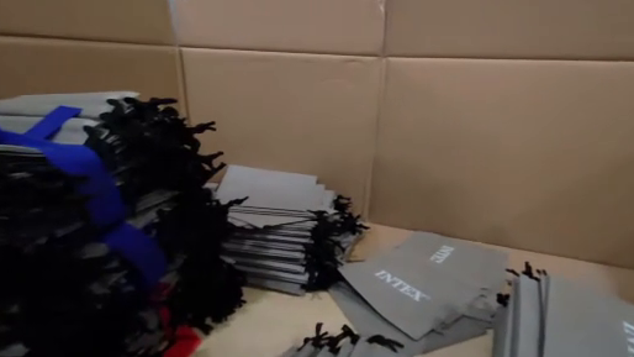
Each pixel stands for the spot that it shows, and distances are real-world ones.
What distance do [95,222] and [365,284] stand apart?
0.393 metres

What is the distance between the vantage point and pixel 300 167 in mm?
774

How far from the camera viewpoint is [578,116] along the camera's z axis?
1.892 ft

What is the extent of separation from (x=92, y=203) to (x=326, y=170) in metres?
0.496

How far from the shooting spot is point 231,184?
2.410 feet

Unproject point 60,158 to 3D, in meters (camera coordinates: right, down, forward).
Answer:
(-0.183, -0.020, 0.294)

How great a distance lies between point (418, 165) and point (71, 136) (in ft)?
1.847

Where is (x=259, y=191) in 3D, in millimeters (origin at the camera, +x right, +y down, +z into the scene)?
(-103, 29, 727)

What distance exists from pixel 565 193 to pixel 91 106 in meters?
0.692

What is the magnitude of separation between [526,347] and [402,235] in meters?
0.440

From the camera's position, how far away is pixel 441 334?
1.607 ft

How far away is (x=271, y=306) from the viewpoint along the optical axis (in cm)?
55.3

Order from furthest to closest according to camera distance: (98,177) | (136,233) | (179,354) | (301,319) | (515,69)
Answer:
(515,69), (301,319), (179,354), (136,233), (98,177)

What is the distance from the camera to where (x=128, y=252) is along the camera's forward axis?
37.6cm

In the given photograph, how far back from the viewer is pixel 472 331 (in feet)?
1.618

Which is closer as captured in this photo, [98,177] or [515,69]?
[98,177]

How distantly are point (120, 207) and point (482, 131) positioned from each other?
56.9 centimetres

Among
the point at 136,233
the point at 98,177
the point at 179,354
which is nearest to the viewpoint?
the point at 98,177

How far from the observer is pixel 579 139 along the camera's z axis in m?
0.590

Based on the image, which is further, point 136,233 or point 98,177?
point 136,233

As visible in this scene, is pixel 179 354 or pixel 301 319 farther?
pixel 301 319

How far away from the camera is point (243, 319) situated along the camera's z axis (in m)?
0.526

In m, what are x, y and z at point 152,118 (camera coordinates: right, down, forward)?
(-0.147, -0.074, 0.361)
